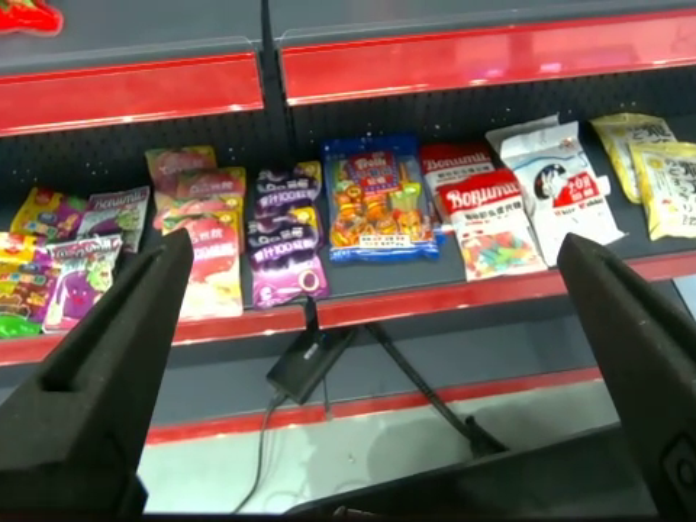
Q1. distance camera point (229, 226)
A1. Close to 71.9 centimeters.

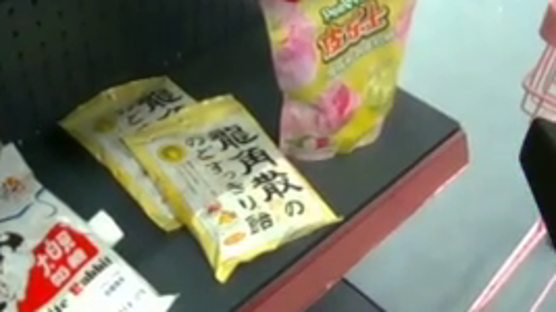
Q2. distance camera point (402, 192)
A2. Close to 68.3 centimeters.

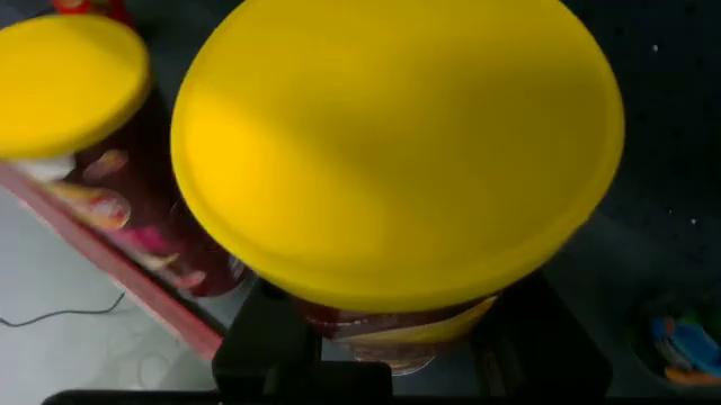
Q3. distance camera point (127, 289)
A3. Close to 32.0 centimeters.

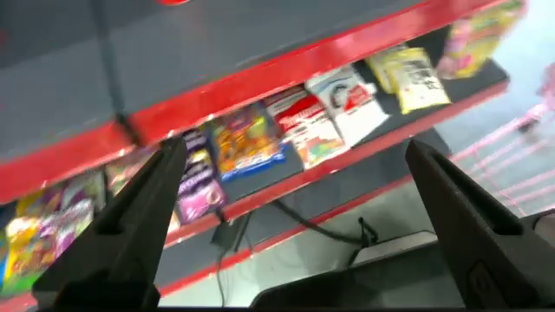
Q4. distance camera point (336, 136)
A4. Close to 71.3 centimeters.

